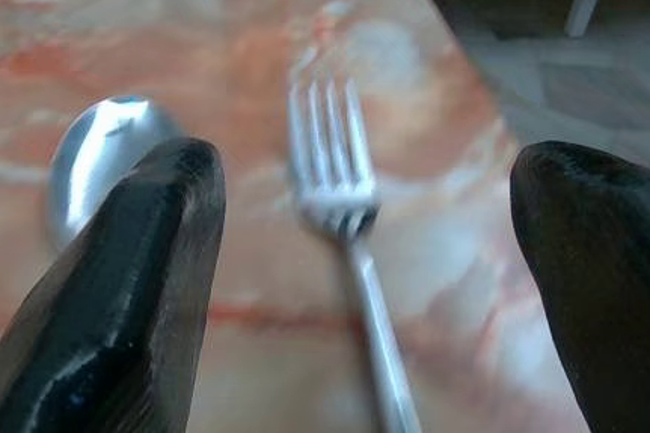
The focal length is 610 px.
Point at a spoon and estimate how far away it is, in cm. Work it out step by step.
Location: (121, 127)
Endpoints: (46, 206), (152, 103)
Apparent size = sqrt((152 - 46)**2 + (206 - 103)**2) = 148 px
Actual size ~ 4.3 cm
Distance = focal length * actual size / apparent size = 610 * 4.3 / 148 = 17.7 cm
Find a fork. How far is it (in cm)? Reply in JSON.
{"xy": [337, 192], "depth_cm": 17.1}
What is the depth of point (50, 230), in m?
0.162
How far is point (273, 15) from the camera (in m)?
0.258
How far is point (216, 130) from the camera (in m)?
0.195
